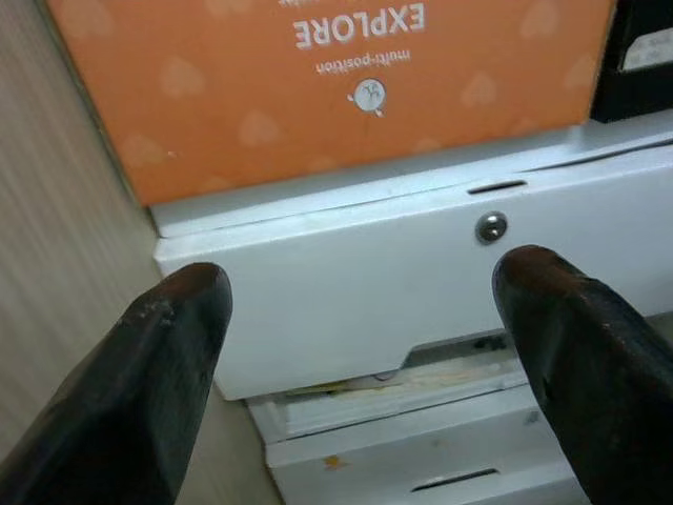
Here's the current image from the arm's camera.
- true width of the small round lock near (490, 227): 2.0 cm
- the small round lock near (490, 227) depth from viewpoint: 26.3 cm
